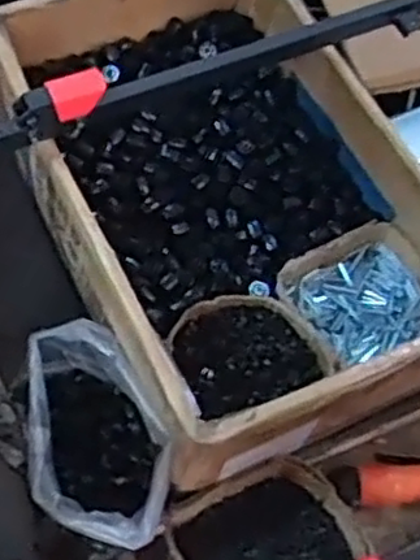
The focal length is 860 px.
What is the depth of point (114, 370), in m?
0.73
